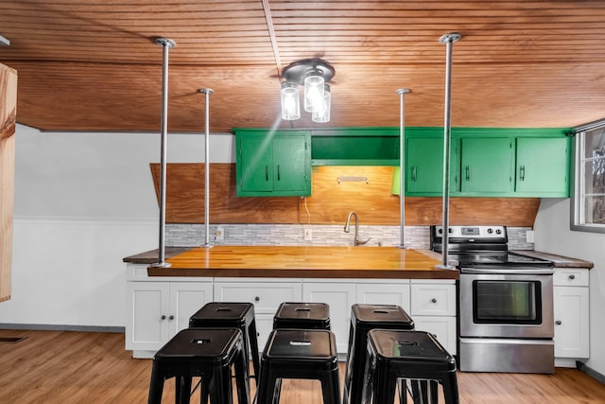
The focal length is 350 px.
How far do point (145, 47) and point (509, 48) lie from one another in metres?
1.75

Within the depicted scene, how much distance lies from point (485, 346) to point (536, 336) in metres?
0.45

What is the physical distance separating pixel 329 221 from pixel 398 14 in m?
2.61

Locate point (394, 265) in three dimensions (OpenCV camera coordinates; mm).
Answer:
(467, 321, 1771)

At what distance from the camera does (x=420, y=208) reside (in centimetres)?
379

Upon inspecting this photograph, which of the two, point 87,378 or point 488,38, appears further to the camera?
point 87,378

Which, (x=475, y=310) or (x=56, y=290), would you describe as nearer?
(x=475, y=310)

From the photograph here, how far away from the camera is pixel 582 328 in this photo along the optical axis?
308 cm

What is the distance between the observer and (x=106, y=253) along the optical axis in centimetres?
391

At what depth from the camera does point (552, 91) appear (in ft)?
7.53

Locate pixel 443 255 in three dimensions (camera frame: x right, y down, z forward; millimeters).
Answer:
(684, 261, 1690)

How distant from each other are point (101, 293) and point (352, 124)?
10.8 ft

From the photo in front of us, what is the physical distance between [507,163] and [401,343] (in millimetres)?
2693

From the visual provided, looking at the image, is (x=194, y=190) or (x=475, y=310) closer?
(x=475, y=310)

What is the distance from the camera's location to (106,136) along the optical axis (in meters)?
3.77

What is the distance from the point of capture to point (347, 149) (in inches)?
145

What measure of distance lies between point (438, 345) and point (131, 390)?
2.39 m

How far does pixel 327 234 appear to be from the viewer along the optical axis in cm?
381

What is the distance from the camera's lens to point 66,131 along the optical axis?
374 cm

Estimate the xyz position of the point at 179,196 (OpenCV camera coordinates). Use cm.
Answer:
(-134, -6, 380)

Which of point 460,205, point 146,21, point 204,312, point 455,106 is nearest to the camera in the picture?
point 146,21

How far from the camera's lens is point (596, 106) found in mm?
2646

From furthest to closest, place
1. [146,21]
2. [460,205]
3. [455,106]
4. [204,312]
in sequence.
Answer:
[460,205] > [455,106] > [204,312] > [146,21]
